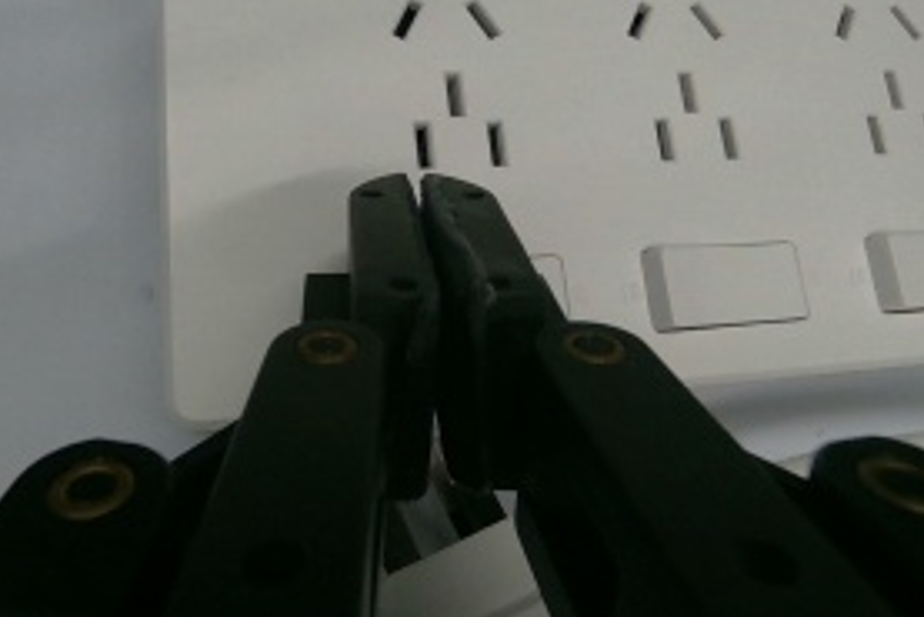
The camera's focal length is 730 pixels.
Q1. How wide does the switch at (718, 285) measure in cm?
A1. 1.4

